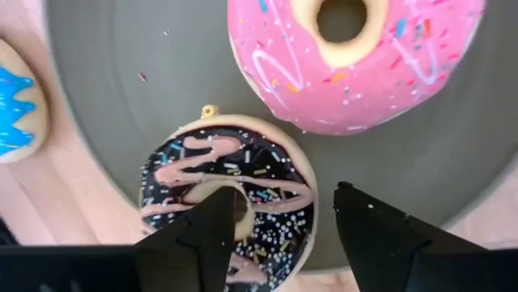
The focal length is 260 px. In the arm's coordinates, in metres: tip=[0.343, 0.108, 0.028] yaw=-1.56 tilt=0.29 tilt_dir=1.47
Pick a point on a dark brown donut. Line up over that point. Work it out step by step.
Dark brown donut: pixel (279, 223)
Spot straight below the gripper: (286, 191)
Offset right in the picture ≈ 0.001 m
Offset up in the picture ≈ -0.008 m
Picture right, in the arm's axes = (cos(yaw), sin(yaw)) = (cos(-1.56), sin(-1.56)) = (0.011, -1.000)
Picture up, in the arm's axes = (-sin(yaw), cos(yaw)) = (1.000, 0.011)
Move = offset right × picture right + offset up × picture up = 0.001 × (0.011, -1.000) + (-0.008) × (1.000, 0.011) = (-0.008, -0.001) m
Goal = tip + move = (0.343, 0.108) + (-0.008, -0.001) = (0.335, 0.107) m
Length of the move = √((-0.008)² + (-0.001)²) = 0.008 m
Already lined up (within 0.02 m)? 0.008 < 0.02, so yes
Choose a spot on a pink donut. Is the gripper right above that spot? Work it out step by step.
Pink donut: pixel (356, 52)
Spot straight below the gripper: (286, 191)
Offset right in the picture ≈ 0.022 m
Offset up in the picture ≈ 0.054 m
Picture right, in the arm's axes = (cos(yaw), sin(yaw)) = (cos(-1.56), sin(-1.56)) = (0.011, -1.000)
Picture up, in the arm's axes = (-sin(yaw), cos(yaw)) = (1.000, 0.011)
Move = offset right × picture right + offset up × picture up = 0.022 × (0.011, -1.000) + 0.054 × (1.000, 0.011) = (0.054, -0.021) m
Goal = tip + move = (0.343, 0.108) + (0.054, -0.021) = (0.397, 0.087) m
Length of the move = √(0.054² + (-0.021)²) = 0.058 m
Lined up (within 0.02 m)? 0.058 ≥ 0.02, so no
